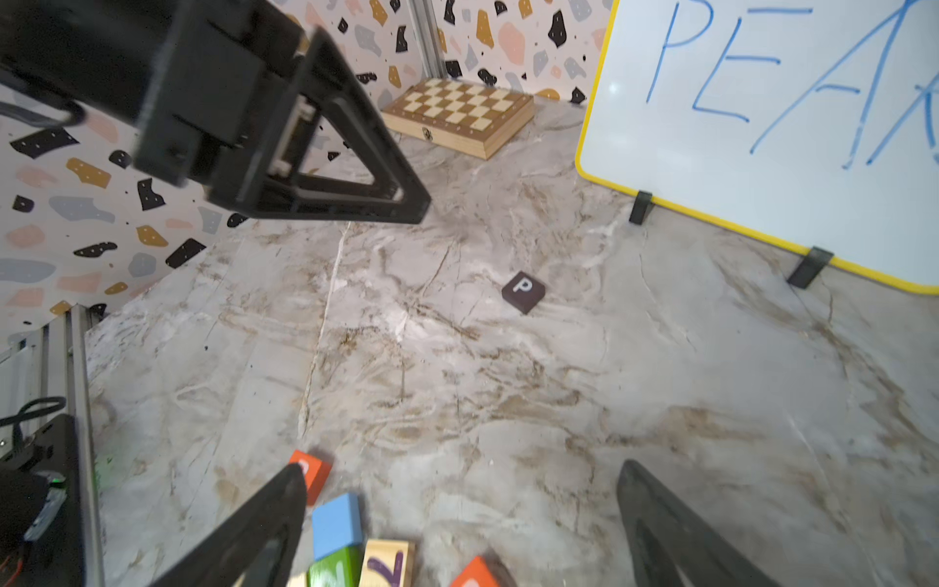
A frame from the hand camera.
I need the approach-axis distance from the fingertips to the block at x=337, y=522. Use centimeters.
7.6 cm
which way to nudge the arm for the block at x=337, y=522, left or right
left
